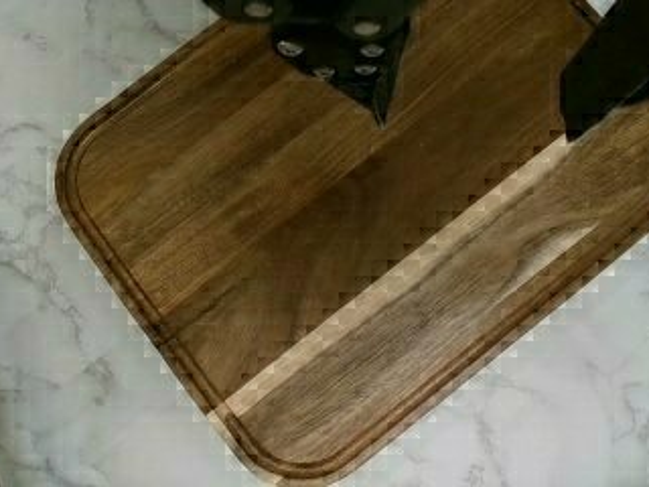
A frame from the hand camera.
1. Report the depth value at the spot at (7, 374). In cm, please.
45.9 cm.
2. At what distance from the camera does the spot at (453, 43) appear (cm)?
45.1 cm.
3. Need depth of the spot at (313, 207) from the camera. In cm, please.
44.0 cm.
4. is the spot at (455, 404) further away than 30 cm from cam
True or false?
True.
